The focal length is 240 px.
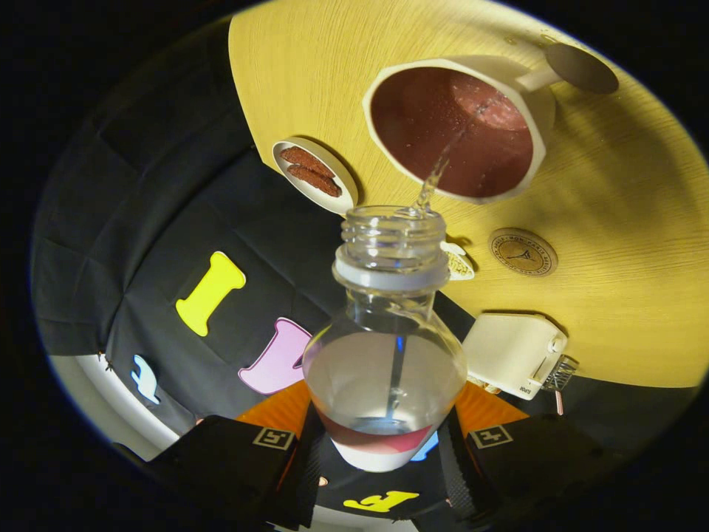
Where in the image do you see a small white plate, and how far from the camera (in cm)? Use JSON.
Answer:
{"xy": [331, 202], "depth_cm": 48.4}

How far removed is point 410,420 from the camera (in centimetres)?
7.1

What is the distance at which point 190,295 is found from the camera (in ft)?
2.336

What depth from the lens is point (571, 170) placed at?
4.45 inches

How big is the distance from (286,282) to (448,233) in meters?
0.503

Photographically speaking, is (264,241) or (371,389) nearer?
(371,389)

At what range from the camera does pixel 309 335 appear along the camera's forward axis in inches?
26.57

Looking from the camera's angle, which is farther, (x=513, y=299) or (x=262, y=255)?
(x=262, y=255)

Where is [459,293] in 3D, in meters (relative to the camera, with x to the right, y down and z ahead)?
(0.270, 0.082, 0.583)

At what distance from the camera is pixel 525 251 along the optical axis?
0.796ft

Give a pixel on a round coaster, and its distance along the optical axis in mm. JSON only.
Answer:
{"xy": [523, 252], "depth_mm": 248}

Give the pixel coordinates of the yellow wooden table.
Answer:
(645, 295)

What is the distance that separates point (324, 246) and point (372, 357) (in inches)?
25.50

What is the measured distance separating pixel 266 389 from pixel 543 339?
2.555ft

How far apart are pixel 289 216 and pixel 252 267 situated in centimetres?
21.4

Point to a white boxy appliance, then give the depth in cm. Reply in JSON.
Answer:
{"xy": [513, 353], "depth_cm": 30.9}

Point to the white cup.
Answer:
(456, 133)

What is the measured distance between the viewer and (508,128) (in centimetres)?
11.6

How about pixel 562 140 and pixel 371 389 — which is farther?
pixel 562 140

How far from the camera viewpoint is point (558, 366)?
36.9 cm

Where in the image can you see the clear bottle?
[385, 369]

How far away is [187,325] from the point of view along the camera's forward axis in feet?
2.298

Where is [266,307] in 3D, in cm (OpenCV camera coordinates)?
(-27.0, 13.8, 69.3)
